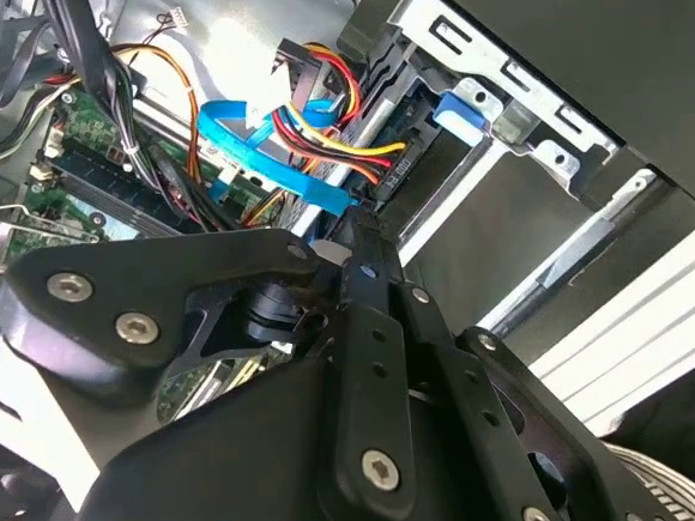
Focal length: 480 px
please estimate depth for the spot at pixel x=651, y=363
A: 8in
B: 17in

B

Which would the camera see as farther away: the spot at pixel x=554, y=291 or the spot at pixel x=428, y=370?
A: the spot at pixel x=554, y=291
B: the spot at pixel x=428, y=370

A

Which one is farther, camera-wise: the spot at pixel x=12, y=161 or the spot at pixel x=557, y=247?
A: the spot at pixel x=12, y=161
B: the spot at pixel x=557, y=247

A

Tell me if the spot at pixel x=689, y=292 is beyond 6.9in from the camera.
A: Yes
B: No

A

